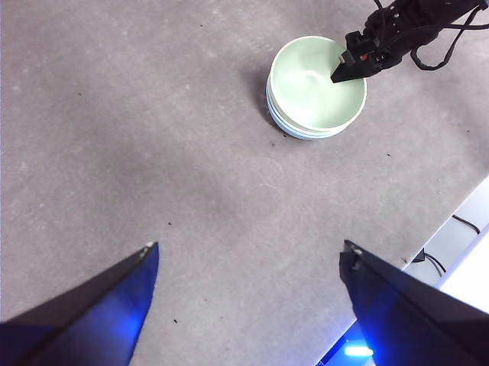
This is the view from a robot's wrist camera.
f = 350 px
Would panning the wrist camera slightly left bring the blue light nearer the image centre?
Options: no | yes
no
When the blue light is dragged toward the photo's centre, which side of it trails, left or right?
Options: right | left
right
